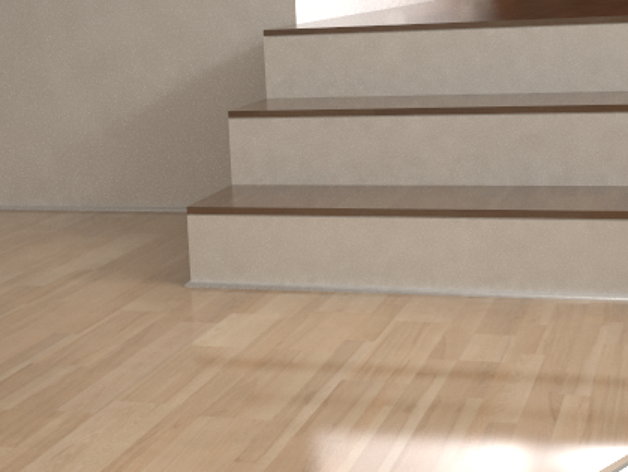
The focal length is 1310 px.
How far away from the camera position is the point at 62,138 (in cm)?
331

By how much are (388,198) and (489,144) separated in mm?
234

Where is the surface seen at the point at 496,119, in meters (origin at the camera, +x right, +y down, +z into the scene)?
(0.34, -0.22, 2.49)

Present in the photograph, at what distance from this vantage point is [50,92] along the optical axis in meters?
3.29

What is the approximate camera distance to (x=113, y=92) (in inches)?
128

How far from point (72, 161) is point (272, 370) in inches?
60.8

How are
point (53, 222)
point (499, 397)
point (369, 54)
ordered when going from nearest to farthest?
point (499, 397) → point (369, 54) → point (53, 222)

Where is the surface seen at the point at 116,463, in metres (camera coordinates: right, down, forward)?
(-0.24, 0.27, 1.58)

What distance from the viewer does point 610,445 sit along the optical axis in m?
1.59

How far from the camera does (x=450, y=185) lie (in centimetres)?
254

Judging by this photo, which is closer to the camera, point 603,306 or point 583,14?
point 603,306

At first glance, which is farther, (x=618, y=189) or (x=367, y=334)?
(x=618, y=189)

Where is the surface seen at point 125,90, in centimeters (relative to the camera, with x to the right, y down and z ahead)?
(-47, -36, 323)

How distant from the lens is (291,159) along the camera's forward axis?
262 cm

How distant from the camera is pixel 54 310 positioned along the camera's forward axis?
231 centimetres

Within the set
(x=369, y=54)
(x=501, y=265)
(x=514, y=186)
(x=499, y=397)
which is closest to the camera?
(x=499, y=397)

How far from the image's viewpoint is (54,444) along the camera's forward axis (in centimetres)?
165

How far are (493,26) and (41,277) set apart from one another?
1.05 metres

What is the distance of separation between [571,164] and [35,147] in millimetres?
1479

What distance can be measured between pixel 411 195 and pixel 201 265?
1.35 feet

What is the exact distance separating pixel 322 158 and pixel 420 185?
0.66 ft

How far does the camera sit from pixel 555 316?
2.15 m

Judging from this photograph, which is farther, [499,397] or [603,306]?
[603,306]
